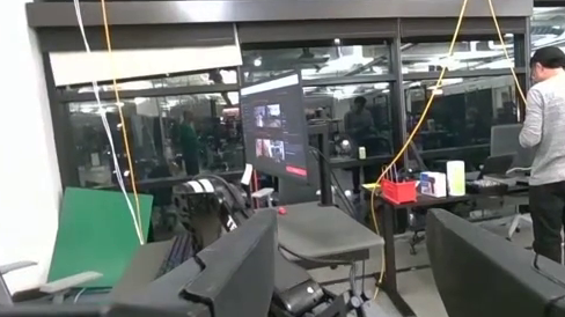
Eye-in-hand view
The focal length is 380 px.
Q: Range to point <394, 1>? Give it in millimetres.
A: 3540 millimetres
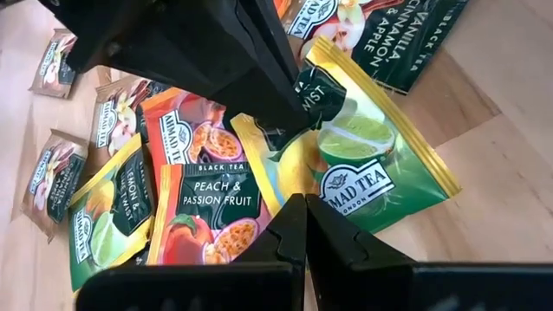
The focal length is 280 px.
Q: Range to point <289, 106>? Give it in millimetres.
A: 106 millimetres
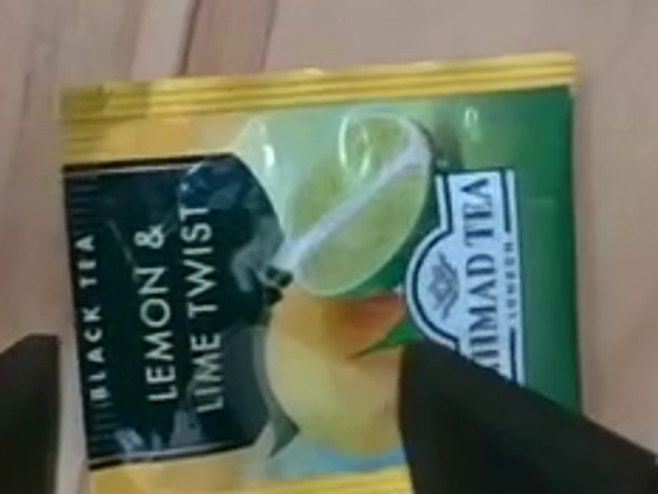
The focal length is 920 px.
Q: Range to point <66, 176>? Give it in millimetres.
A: 127 millimetres
